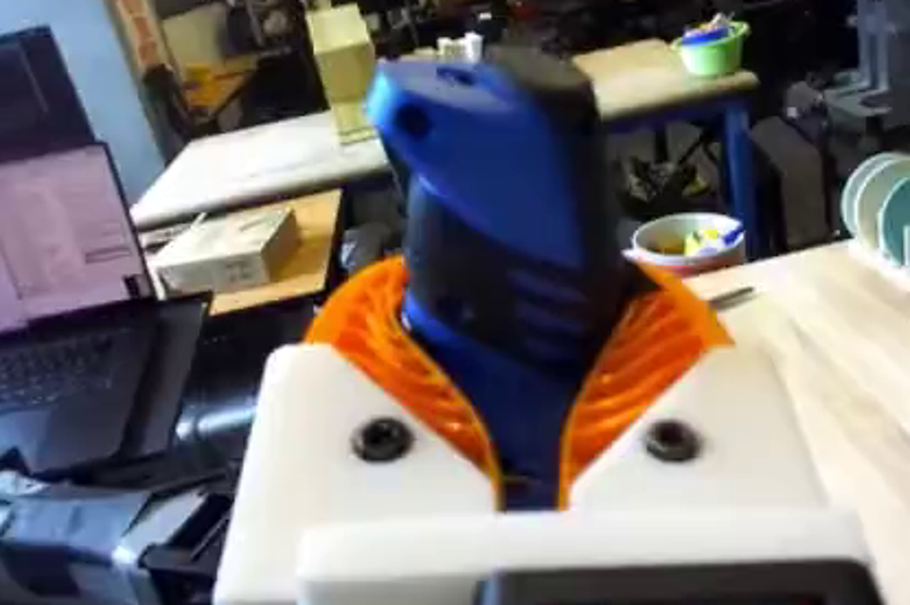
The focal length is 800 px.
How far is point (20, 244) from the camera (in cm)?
101.3
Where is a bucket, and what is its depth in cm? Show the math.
Location: (709, 49)
Edges: (682, 62), (742, 44)
Size in the image = sqrt((742 - 682)^2 + (62 - 44)^2) = 63 px
Physical size: about 14.5 cm
Distance = focal length * physical size / size in the image = 800 * 14.5 / 63 = 184.1 cm
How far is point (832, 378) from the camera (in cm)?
75.5
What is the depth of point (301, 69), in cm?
346.0
